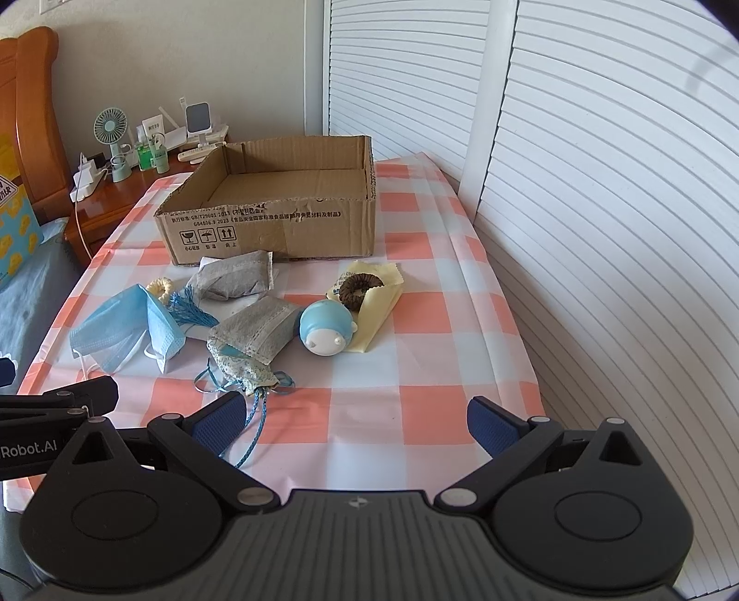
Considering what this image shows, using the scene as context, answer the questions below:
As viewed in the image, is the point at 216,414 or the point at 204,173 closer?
the point at 216,414

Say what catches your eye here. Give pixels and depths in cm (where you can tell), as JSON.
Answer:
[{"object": "blue squishy toy", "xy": [326, 326], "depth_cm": 28.2}, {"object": "floral drawstring pouch", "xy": [240, 370], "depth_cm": 26.6}, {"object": "open cardboard box", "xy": [277, 229], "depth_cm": 36.3}, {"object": "brown hair tie", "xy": [360, 289]}, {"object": "yellow cloth", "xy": [377, 319], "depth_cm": 31.9}]

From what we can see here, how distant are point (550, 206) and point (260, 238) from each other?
1.198 ft

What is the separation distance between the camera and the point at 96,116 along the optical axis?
704 mm

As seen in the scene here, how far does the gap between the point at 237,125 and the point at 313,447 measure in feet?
3.655

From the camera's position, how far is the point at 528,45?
297 mm

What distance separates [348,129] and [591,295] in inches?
33.48

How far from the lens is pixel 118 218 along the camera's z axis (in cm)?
62.7

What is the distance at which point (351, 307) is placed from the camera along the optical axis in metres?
0.340

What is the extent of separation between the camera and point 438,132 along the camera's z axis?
1.935ft

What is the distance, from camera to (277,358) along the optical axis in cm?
30.4

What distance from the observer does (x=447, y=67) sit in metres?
0.486

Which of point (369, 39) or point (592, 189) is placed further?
point (369, 39)

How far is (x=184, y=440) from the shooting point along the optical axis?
7.3 cm

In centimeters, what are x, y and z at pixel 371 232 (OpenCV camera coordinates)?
(1.4, -9.3, 37.1)

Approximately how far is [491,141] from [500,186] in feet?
0.227

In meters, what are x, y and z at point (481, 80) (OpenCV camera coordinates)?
(0.179, -0.344, 0.392)

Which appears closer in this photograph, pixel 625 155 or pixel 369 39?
pixel 625 155
